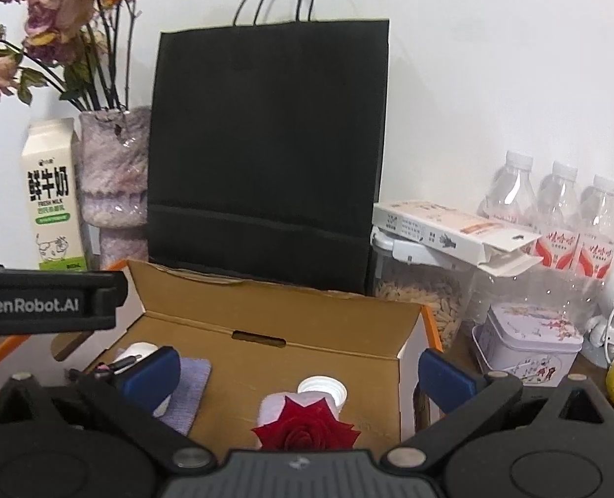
[request] Say the depth of point (523, 198). Measure in centimetres. Reply in plain English.
[reply] Measured from the camera, point (523, 198) is 36.0 cm away.
[request] Need depth of point (408, 435) from the camera. Measure in centimetres. Reply in plain English.
[reply] The distance between the camera and point (408, 435) comes out to 25.1 cm.
[request] how far apart point (564, 258) and point (217, 175)
Measure in centimetres. Reply in plain English.
[reply] distance from point (564, 258) to point (217, 175) is roughly 39.9 cm
[request] Pick the farther one: point (564, 258) or point (123, 212). Reply in plain English.
[reply] Of point (564, 258) and point (123, 212), the one sitting further away is point (123, 212).
[request] 20 cm — is point (300, 314) closer than that to the camera?
[reply] No.
